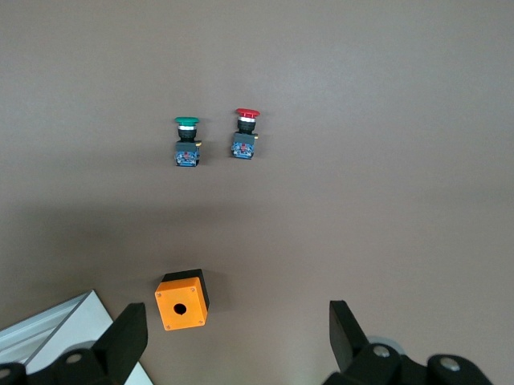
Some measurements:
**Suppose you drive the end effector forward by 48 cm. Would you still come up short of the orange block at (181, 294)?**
No

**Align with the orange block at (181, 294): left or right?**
Left

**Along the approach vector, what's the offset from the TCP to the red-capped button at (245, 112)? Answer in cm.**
About 34.9 cm

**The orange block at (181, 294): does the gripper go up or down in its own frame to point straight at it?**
Down

